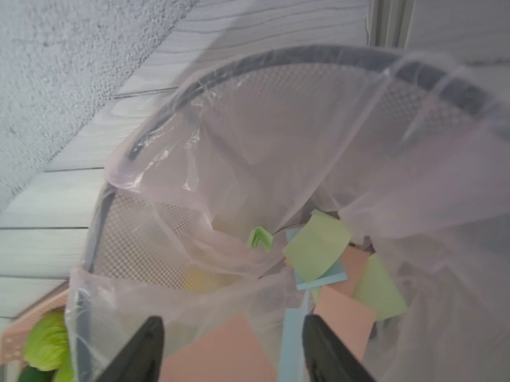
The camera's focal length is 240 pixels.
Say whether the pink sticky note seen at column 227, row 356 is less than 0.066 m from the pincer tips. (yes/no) no
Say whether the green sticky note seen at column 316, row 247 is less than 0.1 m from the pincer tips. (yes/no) no
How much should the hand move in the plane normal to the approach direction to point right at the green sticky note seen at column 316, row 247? right: 0.092 m and down: 0.094 m
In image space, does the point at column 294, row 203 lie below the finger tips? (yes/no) no
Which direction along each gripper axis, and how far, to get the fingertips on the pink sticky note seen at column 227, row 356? left: 0.005 m, down: 0.110 m and forward: 0.045 m
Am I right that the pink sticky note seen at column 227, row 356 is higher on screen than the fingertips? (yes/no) no
